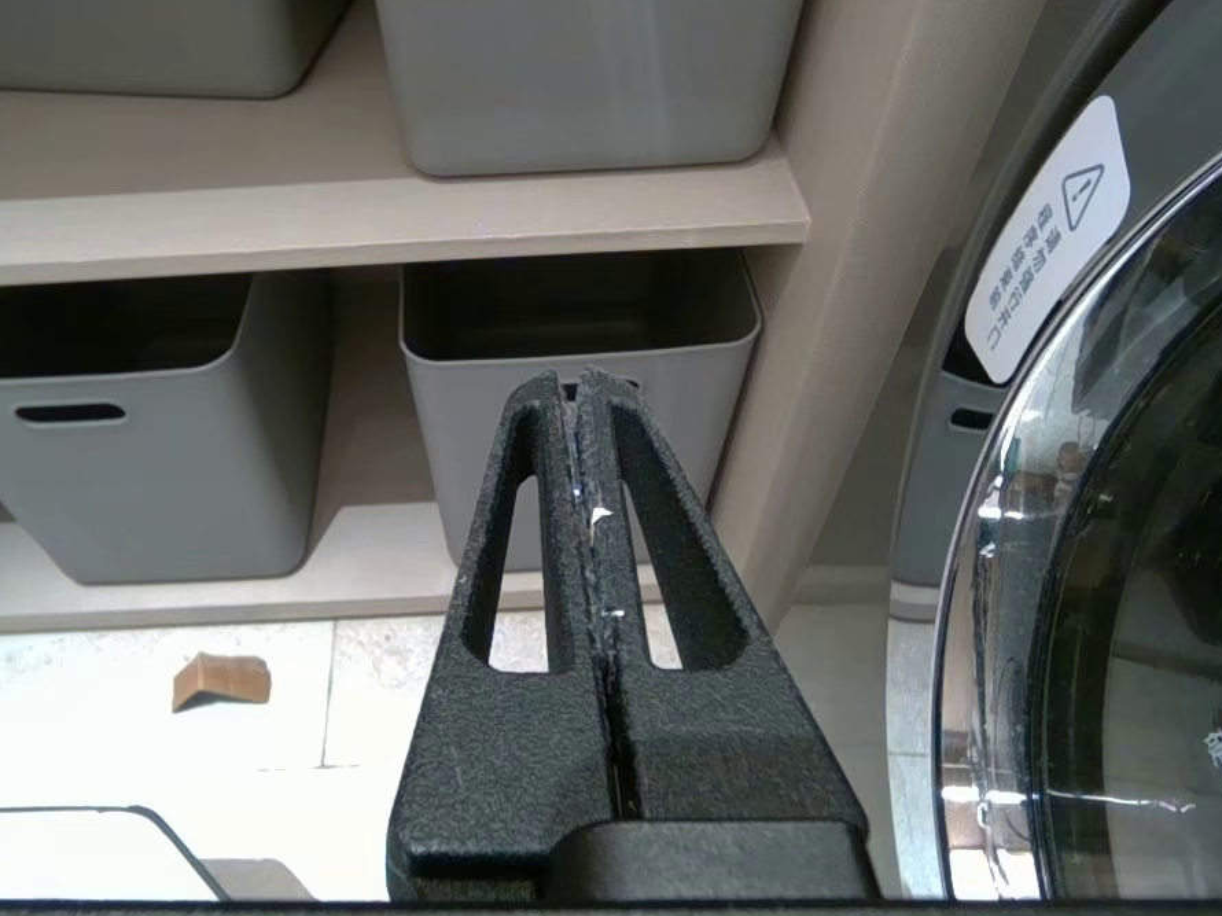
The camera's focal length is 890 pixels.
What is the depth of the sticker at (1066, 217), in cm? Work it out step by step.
True size ≈ 8.9 cm
Endpoints: (979, 357), (1119, 134)
Size in pixels = √((1119 - 979)² + (357 - 134)²) = 263 px
Depth = focal length · true size / size in pixels = 890 · 8.9 / 263 = 30.1 cm
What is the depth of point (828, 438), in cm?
59.5
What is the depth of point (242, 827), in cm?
73.9
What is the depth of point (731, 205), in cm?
54.3
